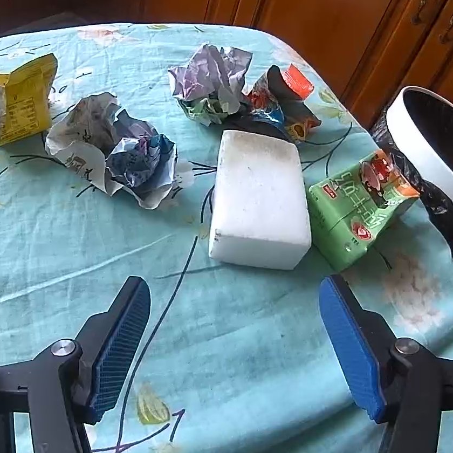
Q1. What's the white block @ (261, 227)'s width?
A1. 5.4 cm

Q2. How far is the green carton @ (357, 203) from me, looking through this camera?
A2. 20.3 cm

Q3. I'd like the distance from the camera to the white block @ (261, 227).
A3. 17.8 cm

